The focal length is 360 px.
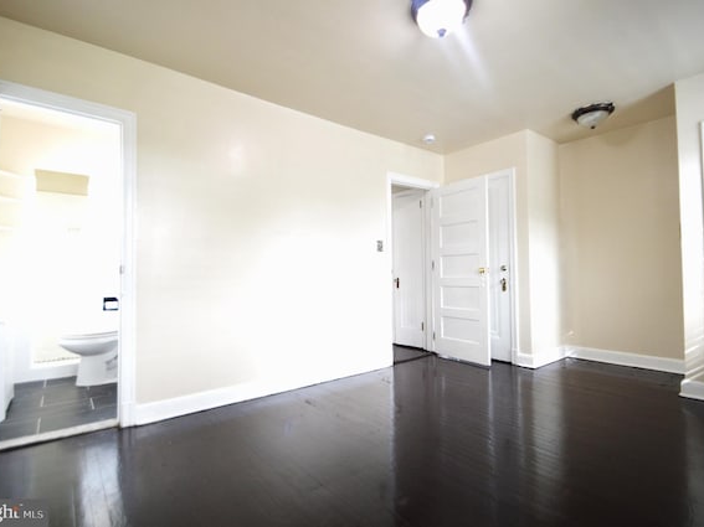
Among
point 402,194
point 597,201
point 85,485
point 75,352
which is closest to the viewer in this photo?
point 85,485

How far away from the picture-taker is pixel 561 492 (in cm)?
162

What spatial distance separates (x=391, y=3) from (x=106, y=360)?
3919 mm

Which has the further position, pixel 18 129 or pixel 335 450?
pixel 18 129

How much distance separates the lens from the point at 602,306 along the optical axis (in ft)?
13.2

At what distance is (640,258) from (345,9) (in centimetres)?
382

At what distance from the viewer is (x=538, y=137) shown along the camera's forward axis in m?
3.99

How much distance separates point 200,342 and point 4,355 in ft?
5.37

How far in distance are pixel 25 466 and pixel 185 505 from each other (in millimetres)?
1102

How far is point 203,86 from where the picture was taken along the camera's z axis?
2847 mm

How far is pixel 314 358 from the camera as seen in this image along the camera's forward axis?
3.41 meters

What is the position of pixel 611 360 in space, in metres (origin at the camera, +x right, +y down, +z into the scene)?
(2.94, 1.09, 3.95)

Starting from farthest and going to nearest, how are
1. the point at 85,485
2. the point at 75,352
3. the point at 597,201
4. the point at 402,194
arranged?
the point at 402,194
the point at 597,201
the point at 75,352
the point at 85,485

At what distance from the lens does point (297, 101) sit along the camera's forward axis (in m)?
3.17

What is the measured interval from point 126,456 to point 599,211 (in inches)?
193

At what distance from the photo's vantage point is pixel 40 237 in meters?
3.75

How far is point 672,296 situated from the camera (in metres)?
3.52

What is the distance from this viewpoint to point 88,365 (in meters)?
3.52

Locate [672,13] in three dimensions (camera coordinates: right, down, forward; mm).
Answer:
(1919, -1502, 2081)

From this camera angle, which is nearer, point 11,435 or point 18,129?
point 11,435

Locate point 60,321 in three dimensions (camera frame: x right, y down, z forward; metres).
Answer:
(-3.05, 0.61, 3.80)

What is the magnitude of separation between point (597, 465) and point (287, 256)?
2.62 meters

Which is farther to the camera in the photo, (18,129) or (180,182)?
(18,129)
